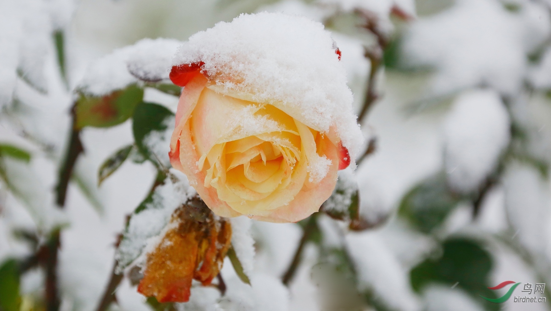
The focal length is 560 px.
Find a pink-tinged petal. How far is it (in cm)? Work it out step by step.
Pixel: (188, 149)
Edges: (184, 88), (216, 213)
Size in pixels = √((216 − 184)² + (213 − 88)²) = 129 px
True size ≈ 4.8 cm
Distance from the camera = focal length × true size ÷ size in pixels = 560 × 4.8 ÷ 129 = 20.8 cm
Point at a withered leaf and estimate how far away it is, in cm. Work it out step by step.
Pixel: (186, 256)
Edges: (151, 295), (219, 217)
Size in pixels = √((219 − 151)² + (295 − 217)²) = 103 px
True size ≈ 4.5 cm
Distance from the camera = focal length × true size ÷ size in pixels = 560 × 4.5 ÷ 103 = 24.5 cm
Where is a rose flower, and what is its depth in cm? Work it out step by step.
Pixel: (262, 116)
Edges: (254, 14), (272, 220)
Size in pixels = √((272 − 254)² + (220 − 14)²) = 207 px
True size ≈ 7.6 cm
Distance from the camera = focal length × true size ÷ size in pixels = 560 × 7.6 ÷ 207 = 20.6 cm
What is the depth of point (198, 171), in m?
0.204
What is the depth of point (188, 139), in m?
0.206
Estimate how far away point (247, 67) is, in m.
0.201
